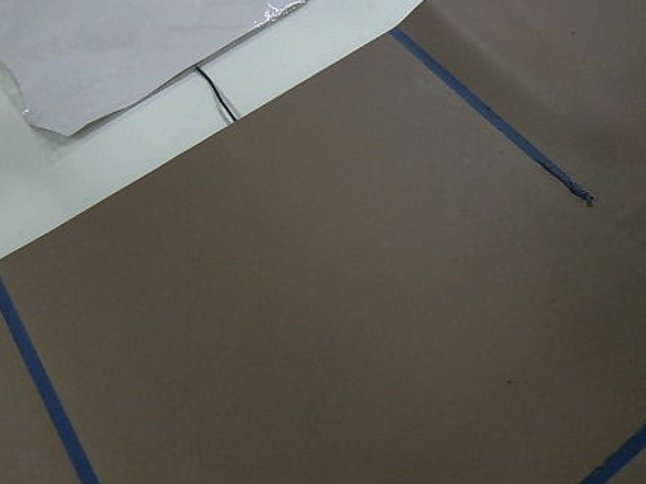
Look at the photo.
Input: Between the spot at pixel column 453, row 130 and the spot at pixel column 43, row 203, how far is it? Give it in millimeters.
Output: 425 mm.
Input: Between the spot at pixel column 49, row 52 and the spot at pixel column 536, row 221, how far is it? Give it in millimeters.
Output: 611 mm.
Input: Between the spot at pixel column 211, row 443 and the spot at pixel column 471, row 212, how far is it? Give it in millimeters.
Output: 254 mm.
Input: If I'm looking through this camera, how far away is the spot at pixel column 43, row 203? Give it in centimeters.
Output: 74.0 cm.
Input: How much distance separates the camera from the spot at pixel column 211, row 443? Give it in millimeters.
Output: 487 mm.
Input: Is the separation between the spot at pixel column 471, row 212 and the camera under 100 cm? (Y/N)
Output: Y.
